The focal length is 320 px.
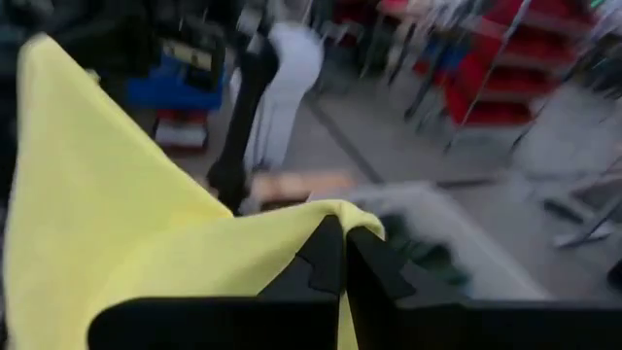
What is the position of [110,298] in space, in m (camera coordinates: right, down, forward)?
(-0.102, 0.062, 0.156)

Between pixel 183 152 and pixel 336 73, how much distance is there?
2.464 metres

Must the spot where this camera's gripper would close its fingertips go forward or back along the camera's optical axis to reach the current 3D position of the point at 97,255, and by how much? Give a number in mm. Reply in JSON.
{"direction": "forward", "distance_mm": 50}

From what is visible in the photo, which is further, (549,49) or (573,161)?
(573,161)

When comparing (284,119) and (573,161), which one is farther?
(573,161)

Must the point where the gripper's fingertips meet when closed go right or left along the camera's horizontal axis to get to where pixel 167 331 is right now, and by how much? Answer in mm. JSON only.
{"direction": "left", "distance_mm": 27}

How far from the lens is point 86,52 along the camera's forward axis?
0.719 ft

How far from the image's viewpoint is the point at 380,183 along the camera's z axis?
235.5 cm

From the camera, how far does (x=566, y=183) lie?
2.946m

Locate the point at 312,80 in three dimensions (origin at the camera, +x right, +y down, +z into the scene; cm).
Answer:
(0.1, -54.4, 177.4)

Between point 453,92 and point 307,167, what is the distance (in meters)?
1.664

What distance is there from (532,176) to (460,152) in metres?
0.691

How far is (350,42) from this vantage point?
12.593 ft

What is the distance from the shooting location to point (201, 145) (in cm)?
201.5

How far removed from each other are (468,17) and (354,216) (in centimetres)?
322.1

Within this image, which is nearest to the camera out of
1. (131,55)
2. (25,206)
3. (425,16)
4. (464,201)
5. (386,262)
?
(386,262)

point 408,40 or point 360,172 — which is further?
point 408,40

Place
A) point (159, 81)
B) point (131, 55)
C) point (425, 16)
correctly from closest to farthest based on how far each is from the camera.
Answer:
point (131, 55), point (159, 81), point (425, 16)

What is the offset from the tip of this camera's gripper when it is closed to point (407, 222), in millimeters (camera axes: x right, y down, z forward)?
(184, 75, 531)

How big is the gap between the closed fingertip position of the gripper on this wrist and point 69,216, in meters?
0.138

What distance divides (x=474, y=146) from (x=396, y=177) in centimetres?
129.5

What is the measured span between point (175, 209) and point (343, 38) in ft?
13.151

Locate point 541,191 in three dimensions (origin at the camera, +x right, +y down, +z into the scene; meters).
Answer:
(2.020, 0.127, 2.736)

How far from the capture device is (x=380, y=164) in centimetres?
256.0

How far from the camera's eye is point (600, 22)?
2.571 m

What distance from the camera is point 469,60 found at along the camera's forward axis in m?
2.699

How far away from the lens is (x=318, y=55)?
1684mm
